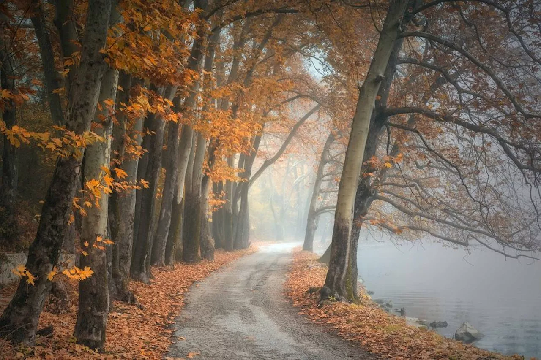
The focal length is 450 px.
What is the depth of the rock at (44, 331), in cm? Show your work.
Edges: (36, 334), (54, 328)
Real size: about 28.1 cm
Size in the image = sqrt((54 - 36)^2 + (334 - 328)^2) = 19 px
Depth = focal length * real size / size in the image = 450 * 28.1 / 19 = 665.5 cm
